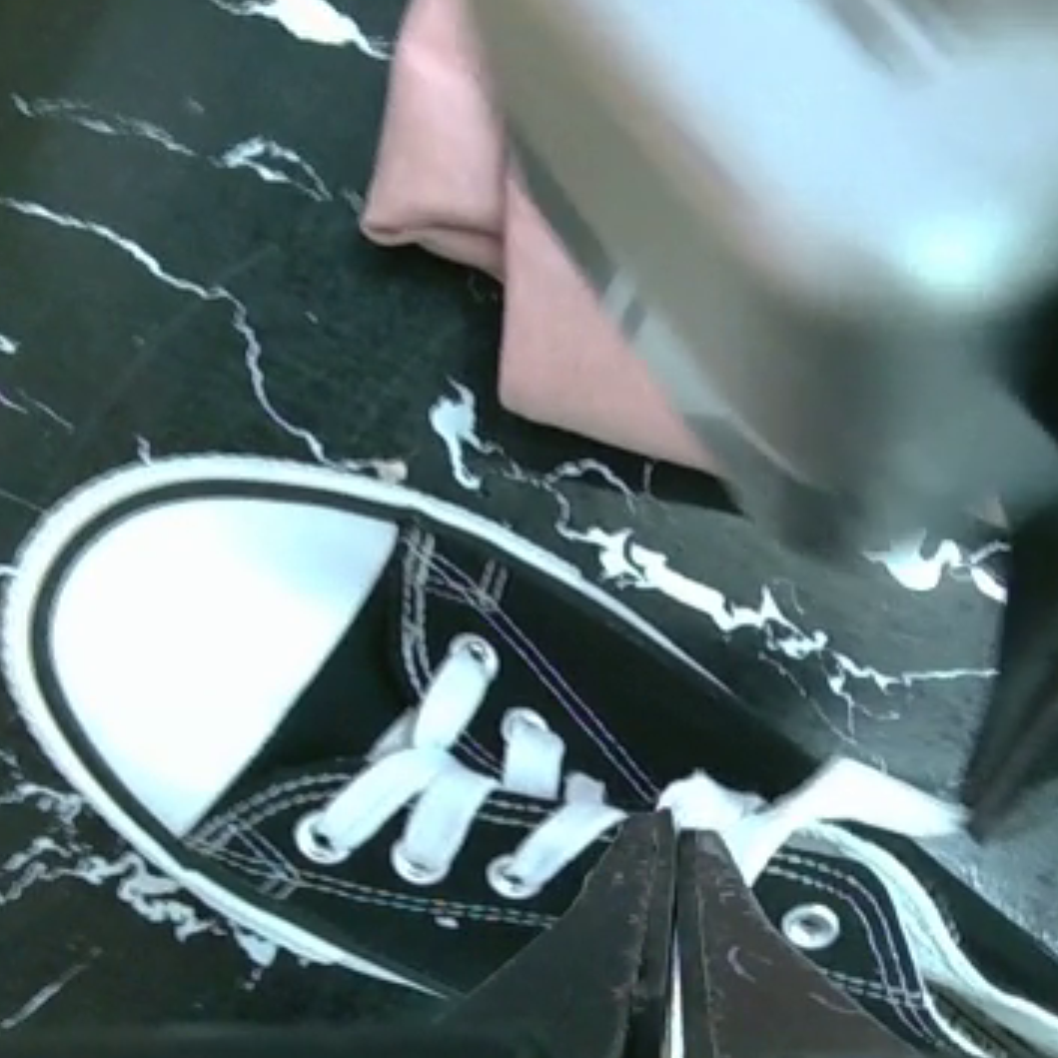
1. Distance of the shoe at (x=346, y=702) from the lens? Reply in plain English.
From the viewpoint of this photo, the shoe at (x=346, y=702) is 20.5 cm away.
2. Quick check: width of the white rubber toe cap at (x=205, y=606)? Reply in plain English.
In reality, the white rubber toe cap at (x=205, y=606) is 4.4 cm wide.
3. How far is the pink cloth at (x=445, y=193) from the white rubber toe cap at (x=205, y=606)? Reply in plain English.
The vector from the pink cloth at (x=445, y=193) to the white rubber toe cap at (x=205, y=606) has a length of 10.4 cm.
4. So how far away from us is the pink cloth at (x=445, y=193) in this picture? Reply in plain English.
The camera's distance to the pink cloth at (x=445, y=193) comes out to 24.3 cm.
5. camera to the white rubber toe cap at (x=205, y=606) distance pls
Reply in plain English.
Along the camera's viewing axis, the white rubber toe cap at (x=205, y=606) is 20.2 cm out.
